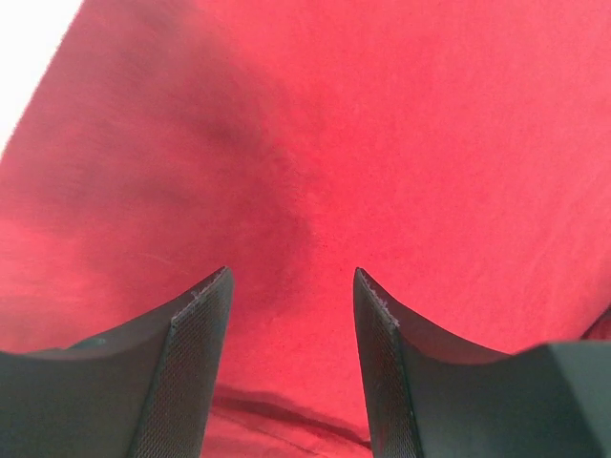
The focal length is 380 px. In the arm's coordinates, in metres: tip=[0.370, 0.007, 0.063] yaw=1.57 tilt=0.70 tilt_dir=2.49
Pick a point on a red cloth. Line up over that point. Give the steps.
Red cloth: pixel (293, 143)
Where the gripper would land: (249, 235)
Error right in the picture ≈ 0.024 m
Error up in the picture ≈ 0.045 m
Picture right, in the arm's axes = (cos(yaw), sin(yaw)) = (cos(1.57), sin(1.57)) = (0.001, 1.000)
Picture up, in the arm's axes = (-sin(yaw), cos(yaw)) = (-1.000, 0.001)
Move = error right * picture right + error up * picture up = 0.024 * (0.001, 1.000) + 0.045 * (-1.000, 0.001) = (-0.045, 0.024) m
New position = tip + move = (0.370, 0.007) + (-0.045, 0.024) = (0.325, 0.031) m
Distance to move = sqrt((-0.045)^2 + 0.024^2) = 0.051 m
Lined up to begin with (within 0.02 m)? 0.051 >= 0.02, so no
